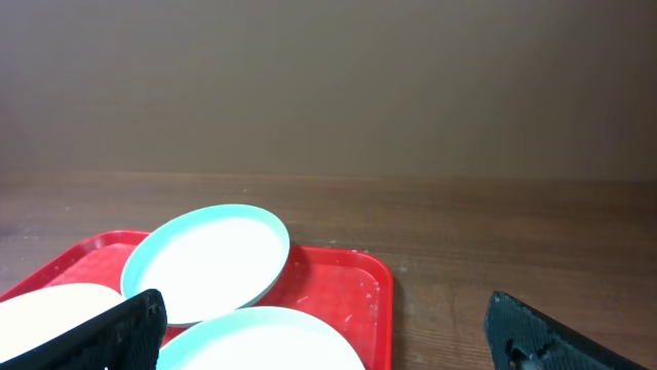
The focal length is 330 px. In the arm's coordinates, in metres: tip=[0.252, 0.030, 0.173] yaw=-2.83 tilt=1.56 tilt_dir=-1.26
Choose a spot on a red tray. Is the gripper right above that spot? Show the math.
Red tray: at (334, 284)
Spot straight below the gripper: below the image
Error right in the image: about 0.000 m
Error up in the image: about 0.213 m
Image right, in the arm's axes = (cos(yaw), sin(yaw)) = (cos(-2.83), sin(-2.83)) = (-0.952, -0.307)
Image up, in the arm's axes = (-sin(yaw), cos(yaw)) = (0.307, -0.952)
Move = error right * image right + error up * image up = 0.000 * (-0.952, -0.307) + 0.213 * (0.307, -0.952) = (0.065, -0.203) m
New position = tip + move = (0.252, 0.030) + (0.065, -0.203) = (0.317, -0.173) m
Distance to move = sqrt(0.065^2 + (-0.203)^2) = 0.213 m
Lined up (within 0.02 m)? 0.213 >= 0.02, so no
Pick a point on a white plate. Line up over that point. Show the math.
White plate: at (44, 312)
Spot straight below the gripper: below the image
Error right in the image: about -0.293 m
Error up in the image: about 0.173 m
Image right, in the arm's axes = (cos(yaw), sin(yaw)) = (cos(-2.83), sin(-2.83)) = (-0.952, -0.307)
Image up, in the arm's axes = (-sin(yaw), cos(yaw)) = (0.307, -0.952)
Move = error right * image right + error up * image up = -0.293 * (-0.952, -0.307) + 0.173 * (0.307, -0.952) = (0.332, -0.075) m
New position = tip + move = (0.252, 0.030) + (0.332, -0.075) = (0.584, -0.045) m
Distance to move = sqrt(0.332^2 + (-0.075)^2) = 0.340 m
Lined up already (within 0.02 m)? 0.340 >= 0.02, so no
